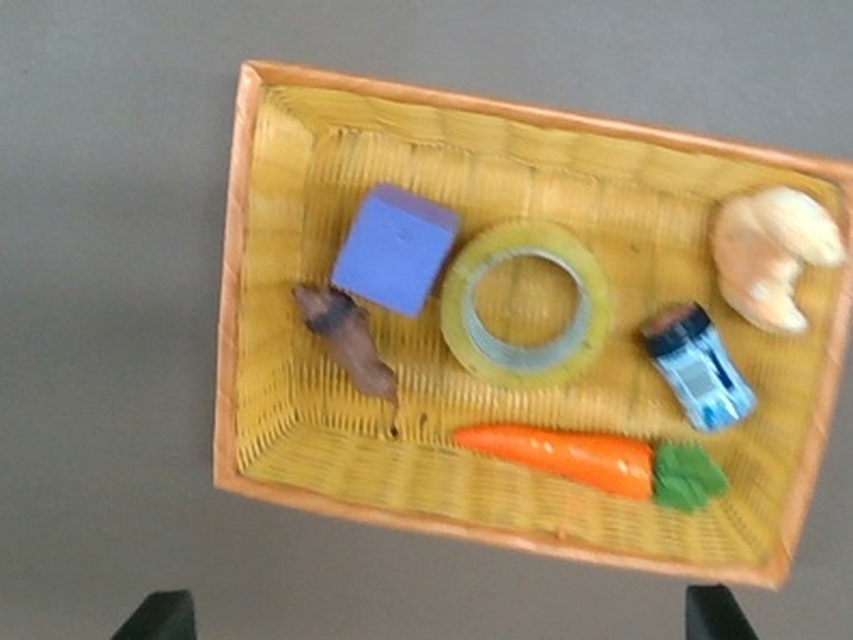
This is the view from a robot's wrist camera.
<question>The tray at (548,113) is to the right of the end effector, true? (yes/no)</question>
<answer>Yes</answer>
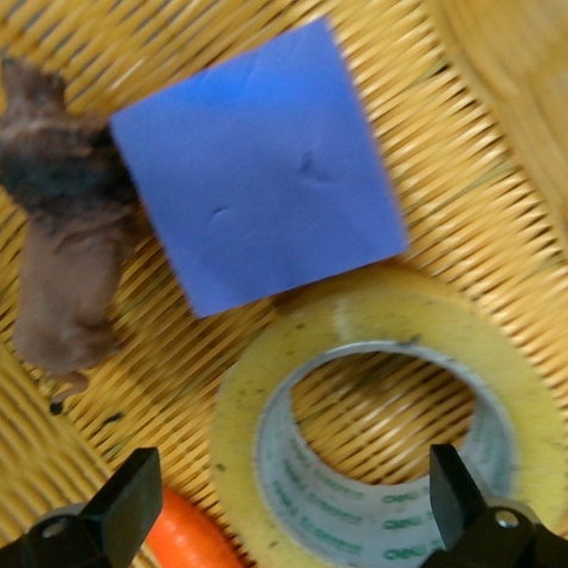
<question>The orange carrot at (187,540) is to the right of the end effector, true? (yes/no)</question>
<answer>No</answer>
